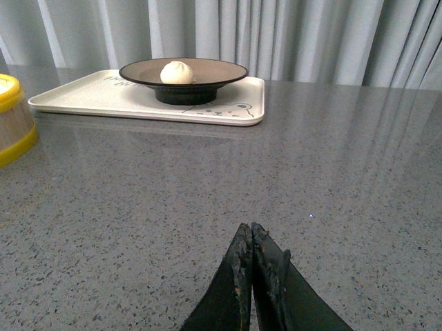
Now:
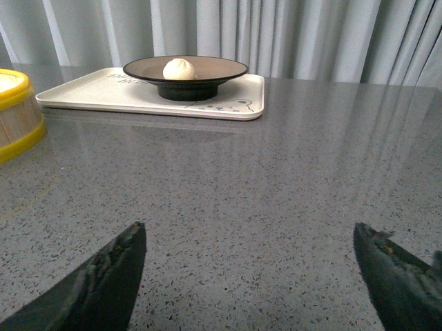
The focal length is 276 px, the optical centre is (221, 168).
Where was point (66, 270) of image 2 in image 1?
[52, 296]
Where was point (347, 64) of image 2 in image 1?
[349, 66]
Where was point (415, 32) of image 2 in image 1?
[418, 34]
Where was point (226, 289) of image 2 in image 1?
hidden
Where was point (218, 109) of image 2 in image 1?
[217, 114]
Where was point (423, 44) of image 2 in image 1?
[426, 46]
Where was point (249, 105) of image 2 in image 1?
[249, 110]
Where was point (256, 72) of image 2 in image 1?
[256, 74]
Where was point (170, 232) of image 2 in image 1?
[165, 251]
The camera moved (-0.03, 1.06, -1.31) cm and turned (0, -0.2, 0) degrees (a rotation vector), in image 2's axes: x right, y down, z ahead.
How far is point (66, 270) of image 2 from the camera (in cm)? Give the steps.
Same point in image 1: (52, 296)
Lens distortion: small
With the camera's turn undone = (52, 296) rotated by (0, 0.2, 0) degrees = (53, 296)
Disparity in y = 296 - 270 = 26 px
Pixels from centre = 296 - 168 = 128 px
Depth = (focal length * move down - pixels from centre * move ahead) / disparity = (276 * 1.06 - 128 * (-1.31)) / 26 = (292.56 - (-167.68)) / 26 = 460.24 / 26 = 17.7 cm
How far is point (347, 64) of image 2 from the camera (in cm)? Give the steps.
Same point in image 1: (349, 66)
Lens distortion: small
With the camera's turn undone = (349, 66) rotated by (0, 0.2, 0) degrees = (350, 66)
Disparity in x = 350 - 347 = 3 px, too small to triangulate
Depth ≈ 65.1 cm
